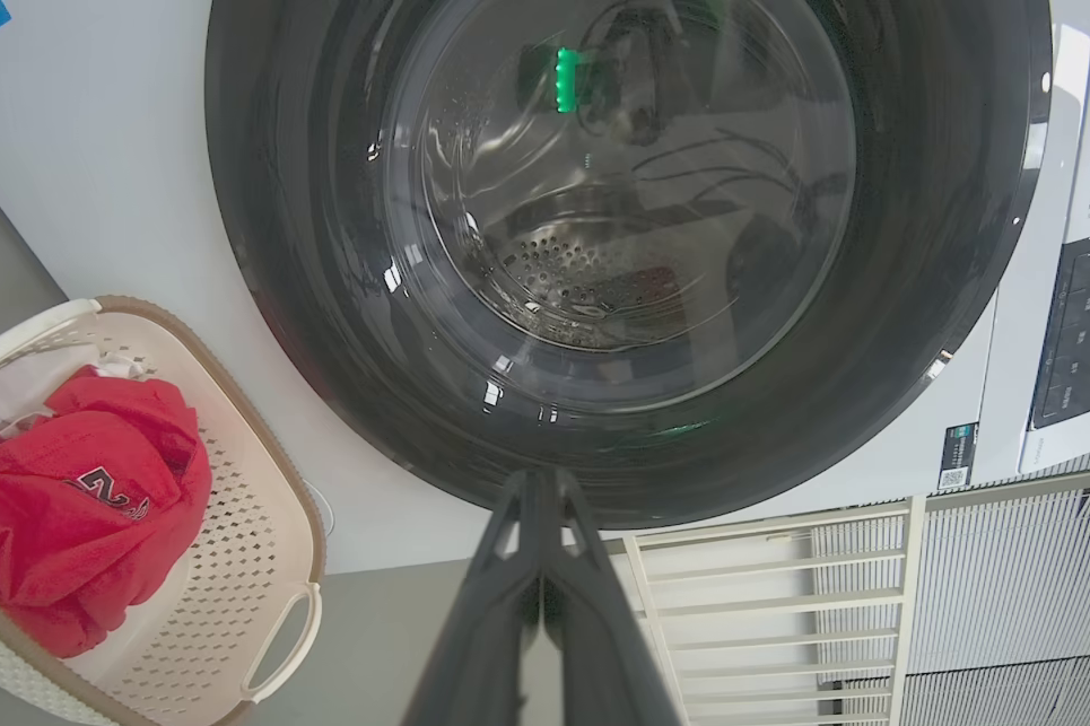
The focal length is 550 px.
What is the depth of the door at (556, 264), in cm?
34.0
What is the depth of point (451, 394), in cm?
42.2
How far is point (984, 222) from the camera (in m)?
0.30
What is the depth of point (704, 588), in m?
1.75
